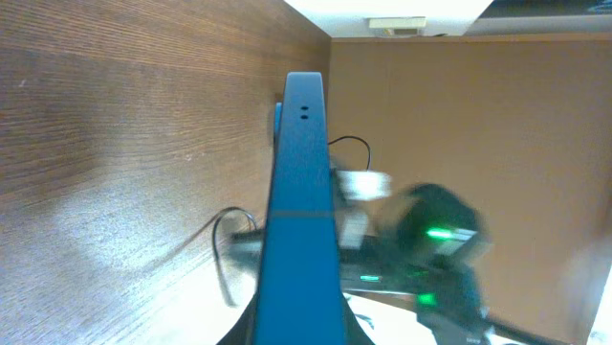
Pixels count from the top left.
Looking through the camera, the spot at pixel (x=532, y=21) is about 0.692 m away.
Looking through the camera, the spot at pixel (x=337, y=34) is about 0.887 m away.
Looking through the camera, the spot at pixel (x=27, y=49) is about 0.209 m away.
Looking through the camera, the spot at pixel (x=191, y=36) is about 0.360 m away.
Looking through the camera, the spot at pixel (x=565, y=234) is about 0.824 m away.
